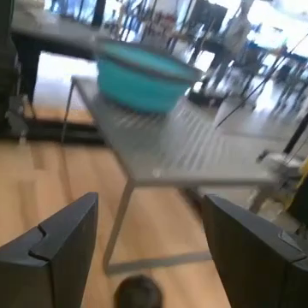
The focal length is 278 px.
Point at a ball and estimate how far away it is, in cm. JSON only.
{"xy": [140, 292], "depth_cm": 29.7}
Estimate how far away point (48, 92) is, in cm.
82.0
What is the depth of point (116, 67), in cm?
39.8
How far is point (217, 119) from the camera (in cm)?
411.6
